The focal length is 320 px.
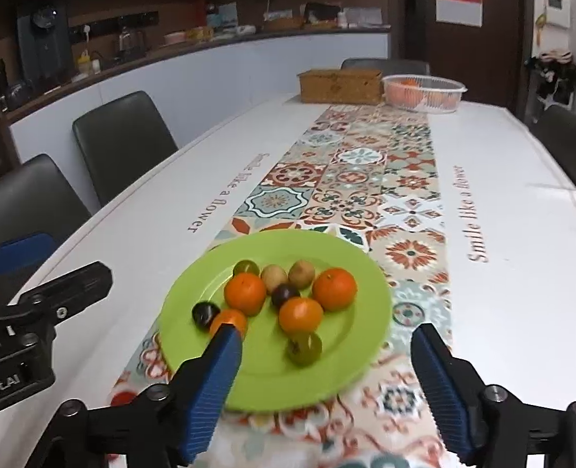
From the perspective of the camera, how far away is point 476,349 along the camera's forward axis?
0.24 meters

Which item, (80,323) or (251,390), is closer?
(251,390)

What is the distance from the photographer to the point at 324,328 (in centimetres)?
28.1

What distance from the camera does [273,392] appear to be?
224 mm

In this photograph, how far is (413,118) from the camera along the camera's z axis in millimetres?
778

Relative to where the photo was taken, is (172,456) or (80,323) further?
(80,323)

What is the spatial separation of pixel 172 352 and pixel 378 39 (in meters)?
1.93

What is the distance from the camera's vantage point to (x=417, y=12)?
1.74 m

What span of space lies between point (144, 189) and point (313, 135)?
0.39m

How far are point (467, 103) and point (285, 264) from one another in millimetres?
980

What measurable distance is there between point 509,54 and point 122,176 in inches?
96.76

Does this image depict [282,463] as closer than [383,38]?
Yes

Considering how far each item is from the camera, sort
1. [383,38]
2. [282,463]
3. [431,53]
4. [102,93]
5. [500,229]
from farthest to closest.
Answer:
1. [431,53]
2. [383,38]
3. [102,93]
4. [500,229]
5. [282,463]

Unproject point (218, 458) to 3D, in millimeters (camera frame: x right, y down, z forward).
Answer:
(-57, 166, 196)

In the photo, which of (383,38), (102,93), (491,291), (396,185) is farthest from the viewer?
(383,38)

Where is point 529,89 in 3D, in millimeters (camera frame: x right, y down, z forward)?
(1603, -1016, 1590)

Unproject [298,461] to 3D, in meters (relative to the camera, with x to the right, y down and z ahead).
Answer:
(0.003, 0.162, 0.189)

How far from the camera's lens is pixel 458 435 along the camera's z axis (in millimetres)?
63

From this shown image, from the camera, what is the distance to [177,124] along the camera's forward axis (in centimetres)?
139.9

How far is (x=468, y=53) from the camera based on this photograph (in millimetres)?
1770

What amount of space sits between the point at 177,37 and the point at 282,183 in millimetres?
1583

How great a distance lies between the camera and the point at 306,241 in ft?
1.21

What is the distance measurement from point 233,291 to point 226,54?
1780 millimetres
